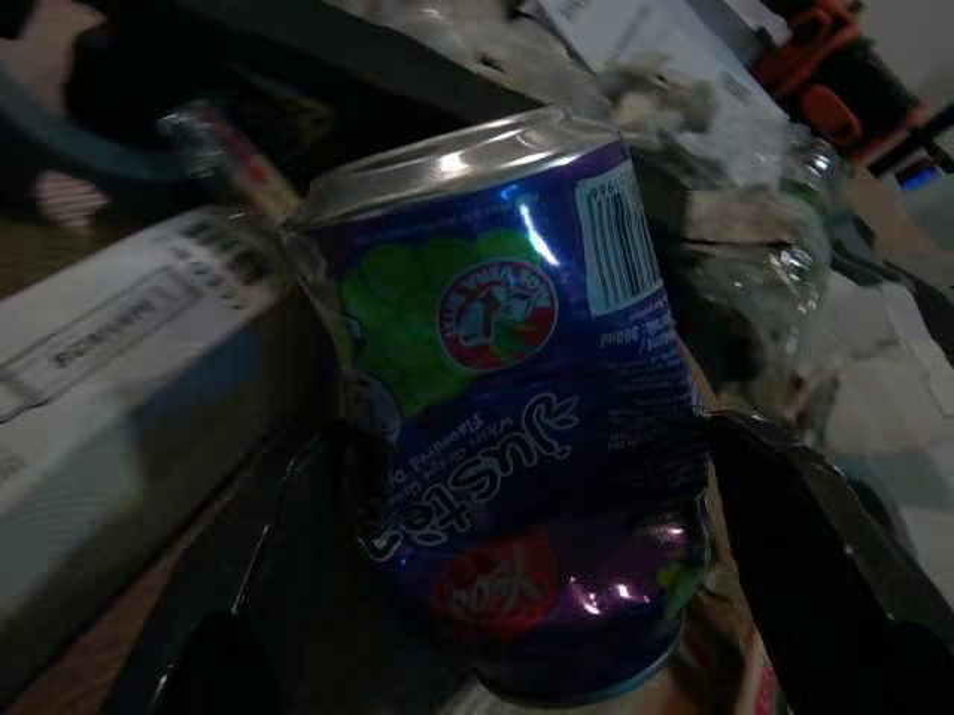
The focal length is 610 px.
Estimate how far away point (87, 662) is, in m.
0.09
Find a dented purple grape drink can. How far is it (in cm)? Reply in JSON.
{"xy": [479, 268], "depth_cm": 8.4}
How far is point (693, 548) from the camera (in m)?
0.09
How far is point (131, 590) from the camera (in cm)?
9.5
